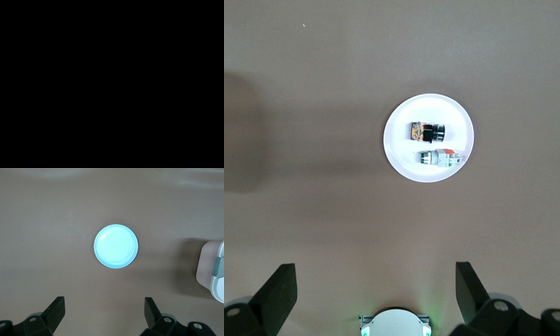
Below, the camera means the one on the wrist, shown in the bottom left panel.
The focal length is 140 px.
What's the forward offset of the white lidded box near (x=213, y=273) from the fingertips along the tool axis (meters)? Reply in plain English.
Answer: Along the tool axis, the white lidded box near (x=213, y=273) sits beyond the tool tip by 0.279 meters.
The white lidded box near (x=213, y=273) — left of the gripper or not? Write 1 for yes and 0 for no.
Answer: 0
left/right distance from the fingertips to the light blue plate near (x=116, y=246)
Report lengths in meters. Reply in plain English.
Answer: Laterally, the light blue plate near (x=116, y=246) lies away from the gripper tips by 0.023 meters right.
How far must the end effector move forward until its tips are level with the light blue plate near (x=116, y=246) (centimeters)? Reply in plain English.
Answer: The gripper's remaining advance to be level with the light blue plate near (x=116, y=246) is 42.8 centimeters.
